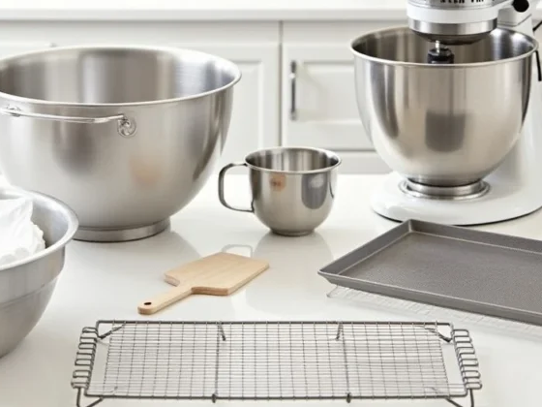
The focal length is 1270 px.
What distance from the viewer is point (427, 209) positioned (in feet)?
5.50

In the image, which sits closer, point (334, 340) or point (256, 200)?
point (334, 340)

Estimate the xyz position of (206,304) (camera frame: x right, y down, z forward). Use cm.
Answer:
(-7, 11, 137)

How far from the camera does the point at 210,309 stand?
135 centimetres

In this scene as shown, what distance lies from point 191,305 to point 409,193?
1.56 ft

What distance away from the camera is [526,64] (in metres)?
1.68

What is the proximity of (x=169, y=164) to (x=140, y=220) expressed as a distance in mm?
87

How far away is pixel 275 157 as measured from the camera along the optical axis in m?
1.67

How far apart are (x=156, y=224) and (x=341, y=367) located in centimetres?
47

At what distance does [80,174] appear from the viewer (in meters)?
1.49

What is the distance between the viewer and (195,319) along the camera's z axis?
1.32 meters

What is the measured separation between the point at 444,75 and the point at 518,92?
0.37ft

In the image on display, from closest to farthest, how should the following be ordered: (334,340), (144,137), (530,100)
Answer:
(334,340) → (144,137) → (530,100)

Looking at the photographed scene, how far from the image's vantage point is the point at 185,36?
312 cm

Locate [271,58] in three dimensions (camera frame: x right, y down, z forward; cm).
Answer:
(0, -35, 312)

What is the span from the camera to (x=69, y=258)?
4.95 ft

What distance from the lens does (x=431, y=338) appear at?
127cm

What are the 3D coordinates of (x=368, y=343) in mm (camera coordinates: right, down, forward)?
(95, 137, 1254)

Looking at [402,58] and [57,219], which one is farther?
[402,58]

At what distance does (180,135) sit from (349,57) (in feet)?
5.43

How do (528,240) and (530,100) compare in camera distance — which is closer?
(528,240)

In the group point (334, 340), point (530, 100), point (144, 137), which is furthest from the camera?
point (530, 100)

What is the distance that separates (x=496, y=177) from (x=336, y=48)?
54.2 inches
